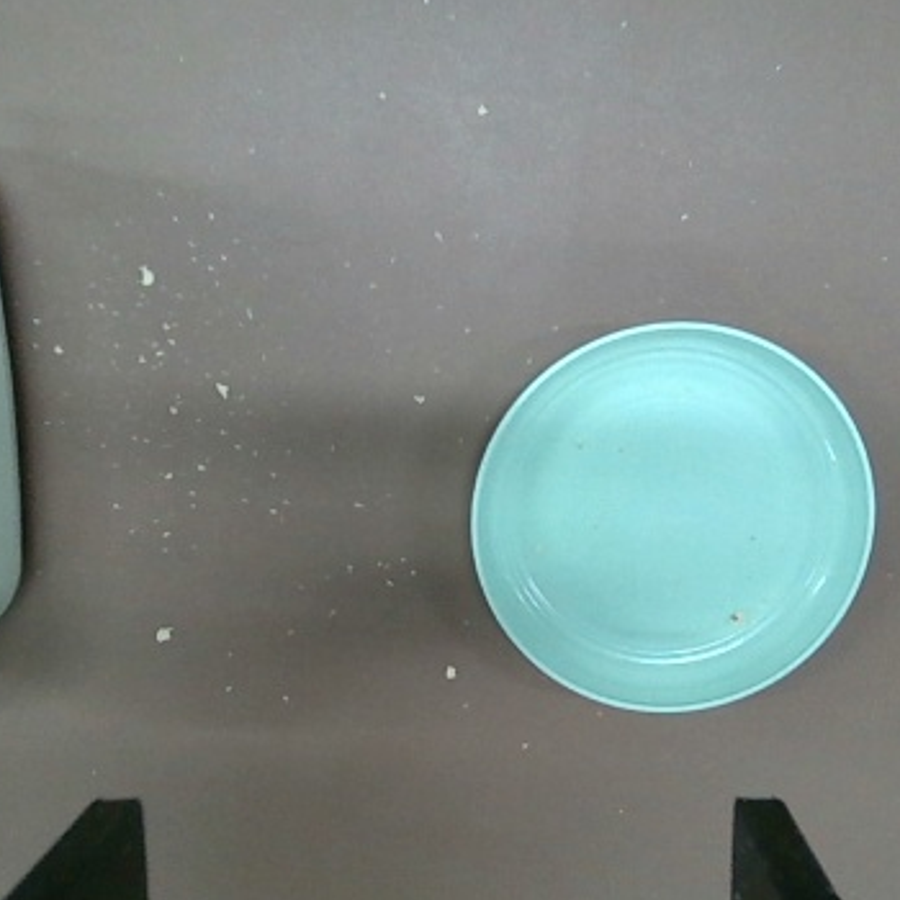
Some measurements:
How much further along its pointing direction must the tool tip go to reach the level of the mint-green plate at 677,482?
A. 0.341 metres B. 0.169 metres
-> A
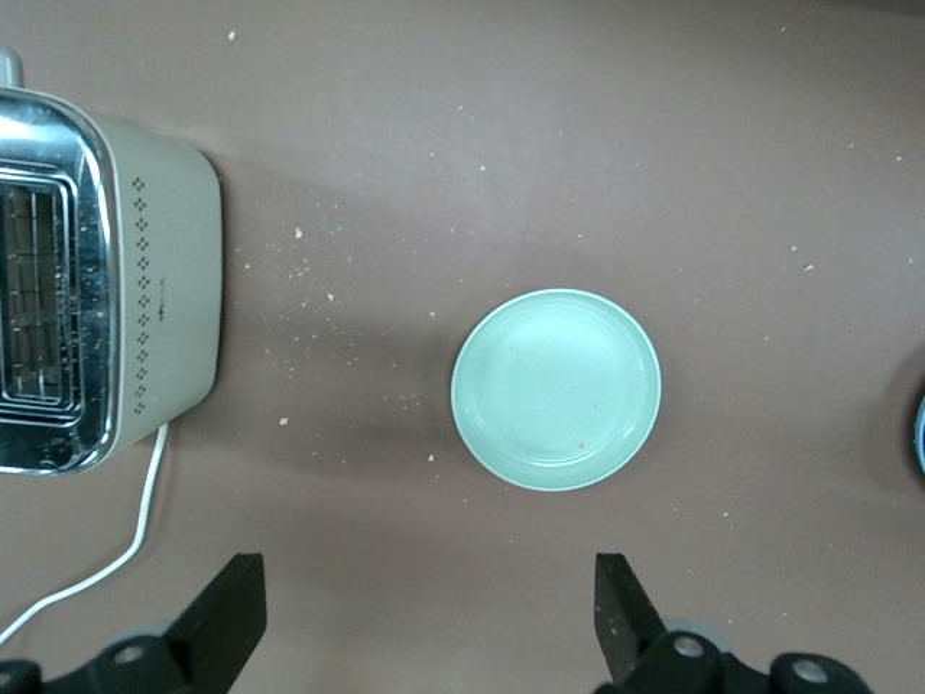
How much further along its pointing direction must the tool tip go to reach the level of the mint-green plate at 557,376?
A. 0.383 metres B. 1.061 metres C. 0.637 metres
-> A
